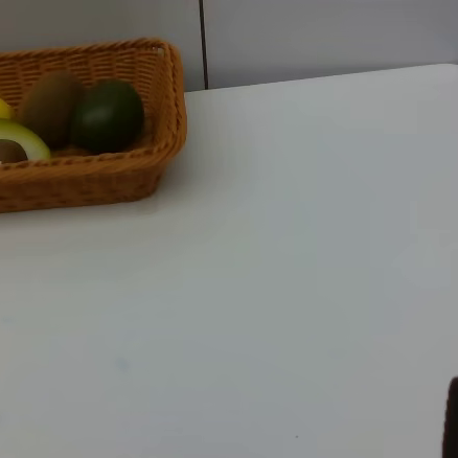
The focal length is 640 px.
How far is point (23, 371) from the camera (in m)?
0.449
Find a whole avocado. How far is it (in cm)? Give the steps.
Position in the image: (107, 122)
Endpoints: (73, 116), (143, 116)
Size in pixels = 143 − 73 = 70 px
Real size ≈ 6.3 cm
Depth = focal length × real size ÷ size in pixels = 640 × 6.3 ÷ 70 = 57.6 cm
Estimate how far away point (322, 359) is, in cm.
43.7
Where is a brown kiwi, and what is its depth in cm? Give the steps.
Position in the image: (49, 104)
Endpoints: (40, 136), (60, 71)
Size in pixels = √((60 − 40)² + (136 − 71)²) = 68 px
Real size ≈ 6.6 cm
Depth = focal length × real size ÷ size in pixels = 640 × 6.6 ÷ 68 = 62.1 cm
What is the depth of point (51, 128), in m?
0.576
